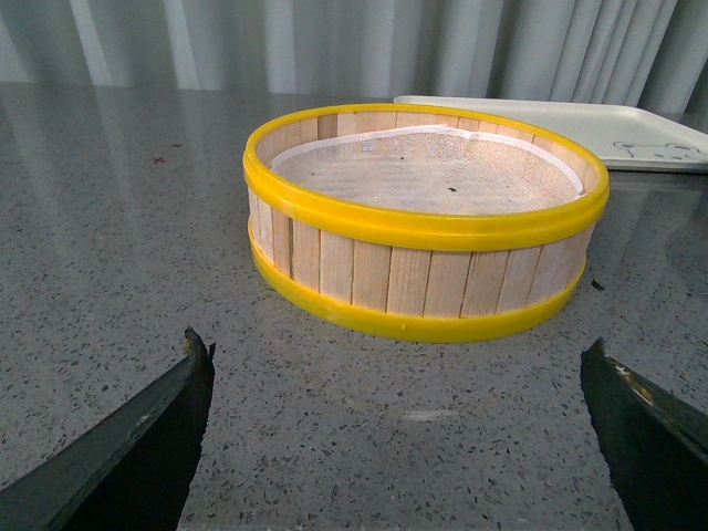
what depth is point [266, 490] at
Roughly 14.6 cm from the viewpoint.

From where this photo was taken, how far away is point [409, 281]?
Close to 19.8 cm.

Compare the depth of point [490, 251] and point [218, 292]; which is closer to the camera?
Point [490, 251] is closer.

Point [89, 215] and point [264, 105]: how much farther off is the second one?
Point [264, 105] is 34.6 cm farther back.

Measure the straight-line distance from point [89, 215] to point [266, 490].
About 25.8 cm, straight-line.

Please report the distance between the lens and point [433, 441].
It's 16.5 cm away.

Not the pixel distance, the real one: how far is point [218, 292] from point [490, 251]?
~14.4 cm

